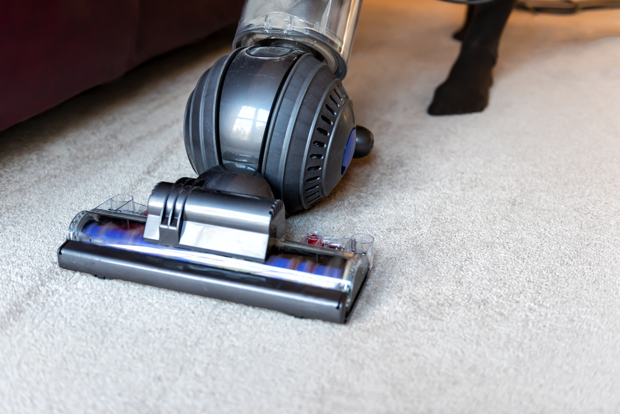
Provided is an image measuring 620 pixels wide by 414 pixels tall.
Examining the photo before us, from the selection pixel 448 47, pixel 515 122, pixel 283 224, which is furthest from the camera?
pixel 448 47

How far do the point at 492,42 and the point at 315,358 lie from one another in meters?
1.20

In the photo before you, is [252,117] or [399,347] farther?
[252,117]

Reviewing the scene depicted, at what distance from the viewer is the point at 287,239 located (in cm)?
76

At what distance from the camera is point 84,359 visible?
1.73 ft

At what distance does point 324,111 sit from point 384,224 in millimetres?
227

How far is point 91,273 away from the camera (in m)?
0.64

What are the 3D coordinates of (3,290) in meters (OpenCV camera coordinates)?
(-0.40, 0.11, 0.63)

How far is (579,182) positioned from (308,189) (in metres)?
0.58

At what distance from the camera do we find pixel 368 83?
4.73 feet

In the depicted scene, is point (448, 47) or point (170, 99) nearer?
point (170, 99)

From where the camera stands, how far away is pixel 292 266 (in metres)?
0.59

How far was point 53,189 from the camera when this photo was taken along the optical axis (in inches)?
34.4

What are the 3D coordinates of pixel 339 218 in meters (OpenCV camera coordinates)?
(0.05, 0.02, 0.81)

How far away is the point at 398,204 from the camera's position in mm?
863

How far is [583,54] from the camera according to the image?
1764 mm

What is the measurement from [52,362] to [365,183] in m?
0.60

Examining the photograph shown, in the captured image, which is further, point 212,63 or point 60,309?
point 212,63

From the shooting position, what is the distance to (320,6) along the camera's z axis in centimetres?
78

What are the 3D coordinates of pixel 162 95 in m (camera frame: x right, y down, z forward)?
(-0.40, -0.31, 1.31)

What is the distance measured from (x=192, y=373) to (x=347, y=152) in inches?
16.3

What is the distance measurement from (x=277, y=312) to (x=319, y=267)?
0.25 ft

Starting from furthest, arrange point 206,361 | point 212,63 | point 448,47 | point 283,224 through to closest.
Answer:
1. point 448,47
2. point 212,63
3. point 283,224
4. point 206,361
